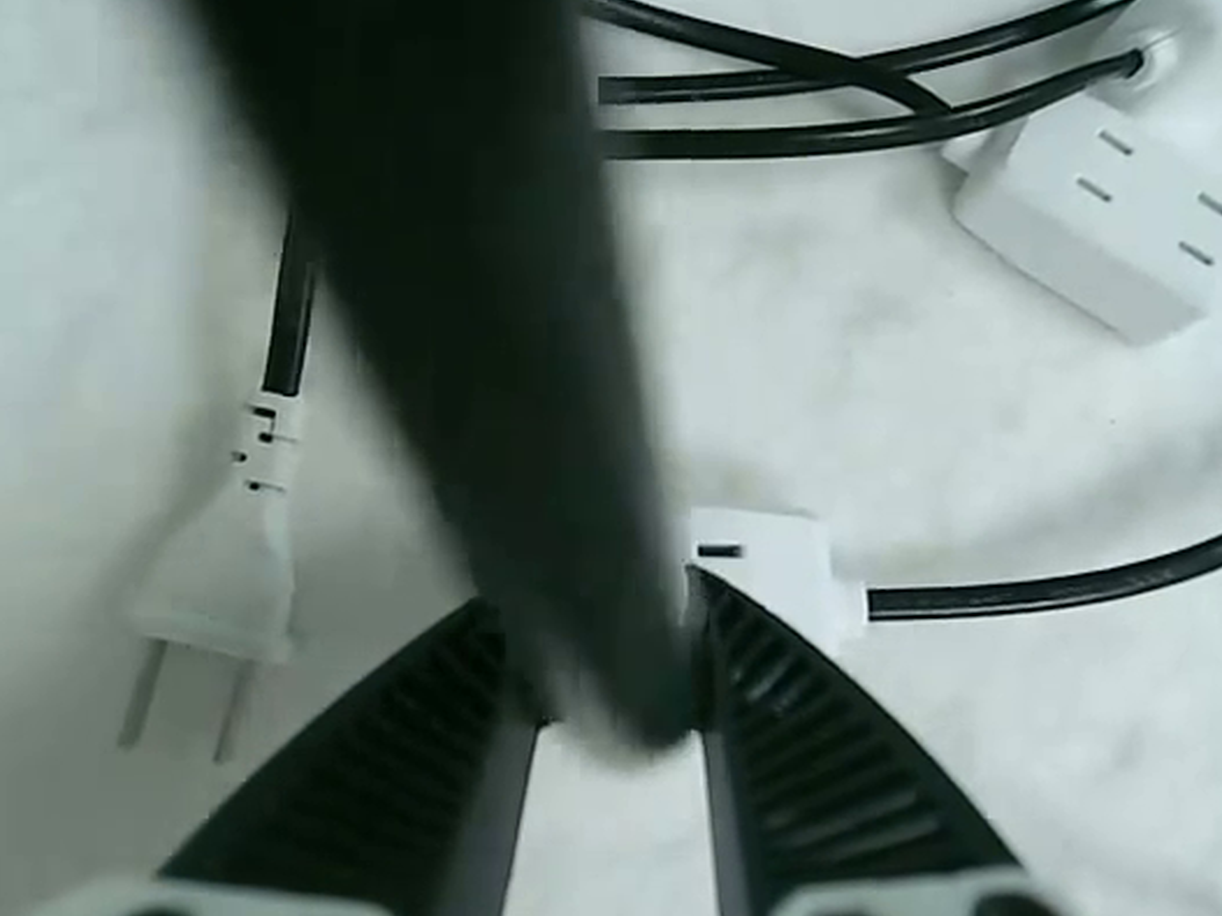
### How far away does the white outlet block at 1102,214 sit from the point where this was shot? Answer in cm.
19.1 cm

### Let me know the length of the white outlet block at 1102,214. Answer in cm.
4.9 cm

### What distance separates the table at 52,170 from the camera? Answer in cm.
17.8 cm

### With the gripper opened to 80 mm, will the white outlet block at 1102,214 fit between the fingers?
Yes

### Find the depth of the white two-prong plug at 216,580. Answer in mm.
158 mm

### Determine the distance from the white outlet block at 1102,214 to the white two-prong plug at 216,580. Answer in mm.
163 mm

